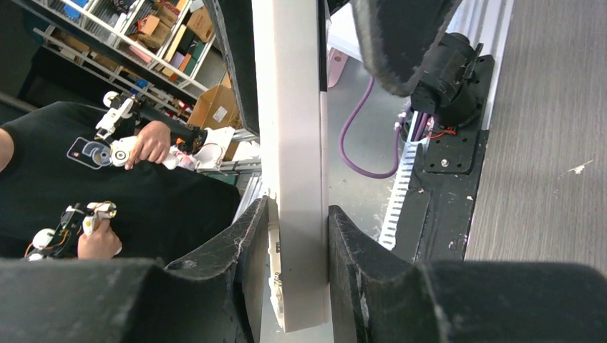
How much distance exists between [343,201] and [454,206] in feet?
0.667

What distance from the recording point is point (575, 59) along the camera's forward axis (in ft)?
1.283

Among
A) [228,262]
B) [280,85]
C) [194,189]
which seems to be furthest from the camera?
[194,189]

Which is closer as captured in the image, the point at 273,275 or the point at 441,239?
the point at 273,275

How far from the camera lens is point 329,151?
662 mm

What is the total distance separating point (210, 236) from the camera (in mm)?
984

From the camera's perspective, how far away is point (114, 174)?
85.6 centimetres

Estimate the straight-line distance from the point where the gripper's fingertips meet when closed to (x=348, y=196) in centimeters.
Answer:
42.8

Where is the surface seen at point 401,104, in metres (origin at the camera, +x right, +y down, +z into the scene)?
(0.178, -0.126, 0.570)

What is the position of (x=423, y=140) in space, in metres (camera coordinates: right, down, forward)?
(0.193, -0.053, 0.504)

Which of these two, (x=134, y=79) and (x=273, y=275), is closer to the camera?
(x=273, y=275)

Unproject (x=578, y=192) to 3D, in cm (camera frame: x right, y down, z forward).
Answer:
(29.6, 2.2, 33.2)

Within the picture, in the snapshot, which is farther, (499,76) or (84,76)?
(84,76)

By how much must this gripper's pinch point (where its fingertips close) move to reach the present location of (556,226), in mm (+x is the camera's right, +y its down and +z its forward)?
(276, 42, 183)

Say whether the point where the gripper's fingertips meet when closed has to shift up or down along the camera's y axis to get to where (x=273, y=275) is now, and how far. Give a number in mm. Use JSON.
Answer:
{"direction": "down", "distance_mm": 27}

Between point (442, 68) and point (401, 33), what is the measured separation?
13.64 inches

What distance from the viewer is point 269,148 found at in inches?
4.87

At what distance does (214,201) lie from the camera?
3.347 ft

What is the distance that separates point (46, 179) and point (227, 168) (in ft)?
1.466

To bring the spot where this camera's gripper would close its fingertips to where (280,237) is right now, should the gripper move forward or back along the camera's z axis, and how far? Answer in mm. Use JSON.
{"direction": "back", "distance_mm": 27}

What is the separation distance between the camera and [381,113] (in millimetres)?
599

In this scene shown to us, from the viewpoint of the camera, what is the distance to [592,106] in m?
0.357

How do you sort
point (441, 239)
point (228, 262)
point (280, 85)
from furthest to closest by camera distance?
point (441, 239), point (280, 85), point (228, 262)

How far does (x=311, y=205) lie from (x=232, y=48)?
8.4 cm

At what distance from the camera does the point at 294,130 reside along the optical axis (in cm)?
11.7

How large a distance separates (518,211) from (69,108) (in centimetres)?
107.2

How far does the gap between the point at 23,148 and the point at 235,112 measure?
197.2 centimetres
